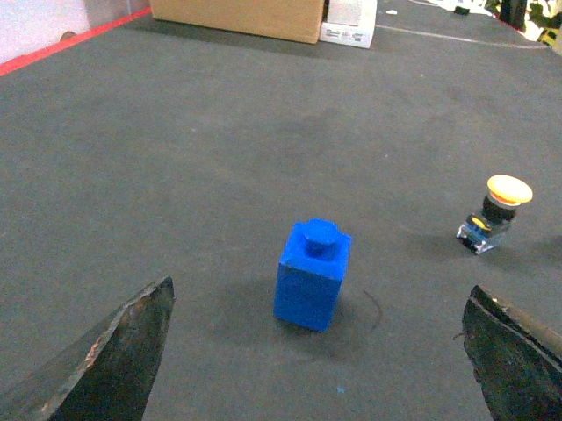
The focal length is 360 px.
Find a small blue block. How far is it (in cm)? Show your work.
Pixel: (313, 262)
Edge pixels: (279, 263), (341, 282)
Apparent size = √((341 − 279)² + (282 − 263)²) = 65 px
True size ≈ 4.5 cm
Depth = focal length × true size ÷ apparent size = 360 × 4.5 ÷ 65 = 24.9 cm
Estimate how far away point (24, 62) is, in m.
0.67
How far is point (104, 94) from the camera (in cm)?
59.4
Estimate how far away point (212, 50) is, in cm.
82.6
